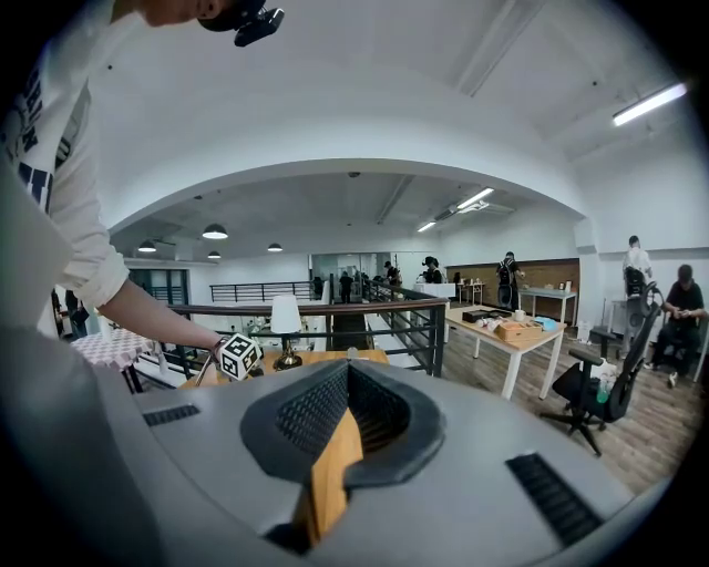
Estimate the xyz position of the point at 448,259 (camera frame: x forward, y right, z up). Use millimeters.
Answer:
(5353, 3346, 711)

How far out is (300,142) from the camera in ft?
3.751

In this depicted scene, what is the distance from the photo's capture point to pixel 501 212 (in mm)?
3365

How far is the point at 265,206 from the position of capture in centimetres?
439.5

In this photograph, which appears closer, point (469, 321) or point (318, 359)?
point (318, 359)

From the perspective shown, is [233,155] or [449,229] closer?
[233,155]

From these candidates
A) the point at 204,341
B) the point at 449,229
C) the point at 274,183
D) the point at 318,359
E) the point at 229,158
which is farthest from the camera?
the point at 449,229

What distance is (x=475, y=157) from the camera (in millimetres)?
1185

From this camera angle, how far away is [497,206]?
10.080 feet

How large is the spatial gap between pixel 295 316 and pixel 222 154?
1.699 m

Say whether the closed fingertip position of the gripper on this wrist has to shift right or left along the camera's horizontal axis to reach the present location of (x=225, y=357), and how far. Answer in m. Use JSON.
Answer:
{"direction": "left", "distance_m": 0.293}

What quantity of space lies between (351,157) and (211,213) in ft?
17.590

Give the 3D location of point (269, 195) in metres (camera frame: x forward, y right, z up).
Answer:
(3.871, -2.163, 2.225)

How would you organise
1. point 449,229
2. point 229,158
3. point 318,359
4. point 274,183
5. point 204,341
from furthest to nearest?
point 449,229 → point 274,183 → point 229,158 → point 318,359 → point 204,341

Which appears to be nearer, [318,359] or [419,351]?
[318,359]

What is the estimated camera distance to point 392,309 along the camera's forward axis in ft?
4.129

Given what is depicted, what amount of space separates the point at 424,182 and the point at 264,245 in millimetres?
5547

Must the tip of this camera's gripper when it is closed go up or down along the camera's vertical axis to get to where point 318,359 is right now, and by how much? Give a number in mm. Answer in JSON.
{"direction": "down", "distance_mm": 405}

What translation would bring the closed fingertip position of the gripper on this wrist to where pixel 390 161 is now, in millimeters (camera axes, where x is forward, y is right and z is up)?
(1076, 320, 1025)

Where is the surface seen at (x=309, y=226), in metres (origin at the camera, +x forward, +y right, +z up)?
(5.788, -1.533, 1.936)

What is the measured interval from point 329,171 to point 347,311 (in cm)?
119.9

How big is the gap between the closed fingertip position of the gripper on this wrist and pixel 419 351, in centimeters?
142.6

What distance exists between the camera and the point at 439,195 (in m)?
4.059

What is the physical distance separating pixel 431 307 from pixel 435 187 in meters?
3.873

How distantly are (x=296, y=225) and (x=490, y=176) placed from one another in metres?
5.756

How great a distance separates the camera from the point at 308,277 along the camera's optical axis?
610.3 cm

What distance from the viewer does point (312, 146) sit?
1146 millimetres
